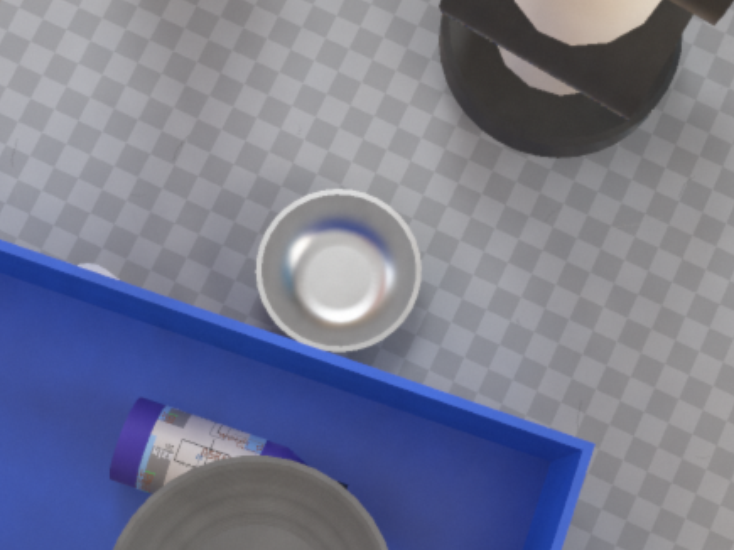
Input: How far does the bowl located at x=338, y=270 lie from the point of view of this shot in inches?
Output: 34.6
Input: How far does point x=459, y=451 lie from the point of view of this shot in inches?
Output: 34.0
Input: How far does point x=169, y=528 lie from the point of view of this shot in inches?
Output: 30.1
Input: How far does point x=169, y=496 lie from the point of view of this shot in inches?
Output: 30.0
Input: How far does point x=340, y=321 lie from the point of view of this shot in inches?
Output: 34.3
Input: How far does point x=306, y=458 lie from the point of view of this shot in inches?
Output: 33.9
